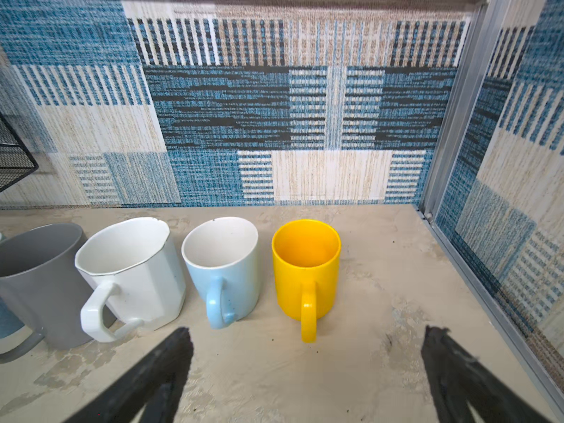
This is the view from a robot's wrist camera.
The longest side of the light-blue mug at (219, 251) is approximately 12.0 cm.
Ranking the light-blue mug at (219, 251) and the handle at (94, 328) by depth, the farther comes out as the light-blue mug.
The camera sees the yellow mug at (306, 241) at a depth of 32.2 cm.
